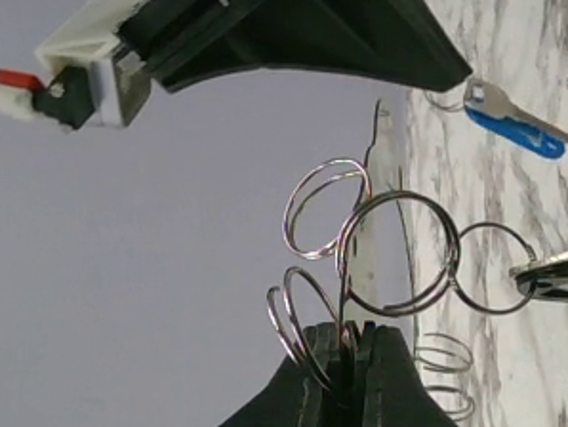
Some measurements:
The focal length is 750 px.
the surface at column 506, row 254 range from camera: 22 inches
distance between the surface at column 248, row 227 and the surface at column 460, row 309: 11 inches
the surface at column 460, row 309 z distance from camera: 25 inches
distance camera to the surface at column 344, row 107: 35 inches
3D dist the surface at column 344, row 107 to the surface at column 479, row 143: 11 inches
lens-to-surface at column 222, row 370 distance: 30 inches
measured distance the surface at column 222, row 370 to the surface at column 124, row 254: 6 inches
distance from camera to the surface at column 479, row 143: 25 inches
